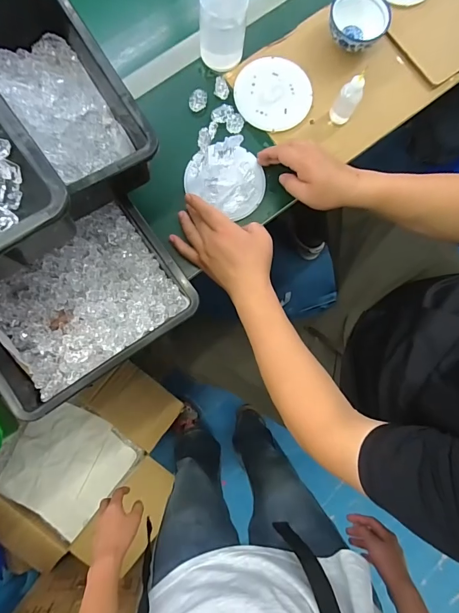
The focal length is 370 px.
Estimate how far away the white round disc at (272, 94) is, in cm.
64.5
